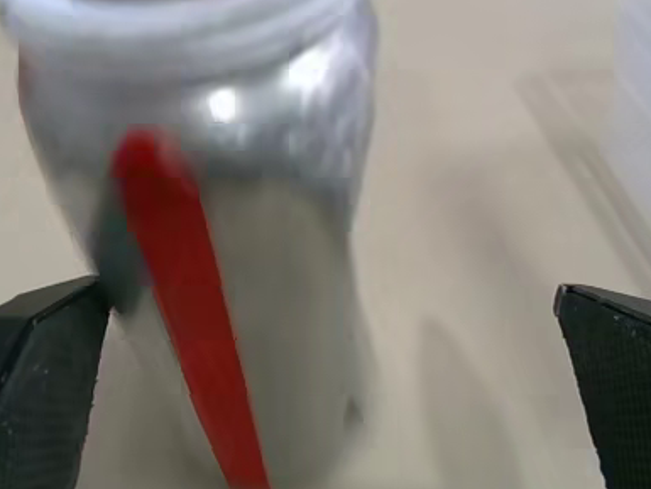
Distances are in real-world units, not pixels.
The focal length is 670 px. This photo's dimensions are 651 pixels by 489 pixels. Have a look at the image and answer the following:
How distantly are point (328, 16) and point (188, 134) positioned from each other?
0.83 inches

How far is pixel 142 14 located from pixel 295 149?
22 mm

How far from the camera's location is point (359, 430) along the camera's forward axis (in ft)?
0.501

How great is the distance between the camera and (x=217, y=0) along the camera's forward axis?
0.234 ft

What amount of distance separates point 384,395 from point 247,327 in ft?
0.233

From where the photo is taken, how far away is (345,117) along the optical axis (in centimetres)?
8.6

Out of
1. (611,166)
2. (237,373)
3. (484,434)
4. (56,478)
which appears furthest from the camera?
(611,166)

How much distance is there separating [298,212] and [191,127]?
0.061ft

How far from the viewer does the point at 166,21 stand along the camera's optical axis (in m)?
0.070

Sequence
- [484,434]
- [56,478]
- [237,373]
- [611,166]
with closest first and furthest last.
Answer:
[56,478]
[237,373]
[484,434]
[611,166]

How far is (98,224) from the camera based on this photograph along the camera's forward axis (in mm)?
84

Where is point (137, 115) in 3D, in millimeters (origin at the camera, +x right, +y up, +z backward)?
(-21, 14, -73)

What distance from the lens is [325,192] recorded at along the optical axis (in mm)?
86

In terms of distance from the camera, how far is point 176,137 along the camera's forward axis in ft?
0.242

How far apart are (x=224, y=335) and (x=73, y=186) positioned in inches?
1.21

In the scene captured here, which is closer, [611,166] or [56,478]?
[56,478]

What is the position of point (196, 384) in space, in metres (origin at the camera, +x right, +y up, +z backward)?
(-0.021, -0.023, -0.107)

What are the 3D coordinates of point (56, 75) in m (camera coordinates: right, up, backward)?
(-0.031, 0.019, -0.075)

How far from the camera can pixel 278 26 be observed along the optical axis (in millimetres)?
73

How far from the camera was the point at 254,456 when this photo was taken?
0.404ft

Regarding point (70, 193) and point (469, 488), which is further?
point (469, 488)

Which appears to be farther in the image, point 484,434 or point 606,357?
point 484,434

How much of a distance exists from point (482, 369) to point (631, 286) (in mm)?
49
